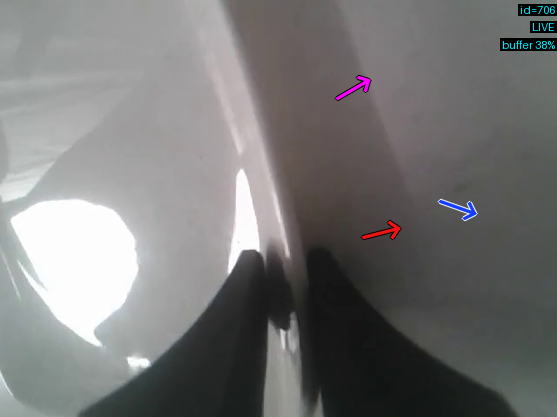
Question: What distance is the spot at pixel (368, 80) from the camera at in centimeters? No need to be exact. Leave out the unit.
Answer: 11

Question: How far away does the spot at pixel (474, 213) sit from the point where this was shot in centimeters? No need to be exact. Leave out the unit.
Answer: 10

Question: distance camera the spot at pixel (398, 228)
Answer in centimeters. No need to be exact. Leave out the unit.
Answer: 11

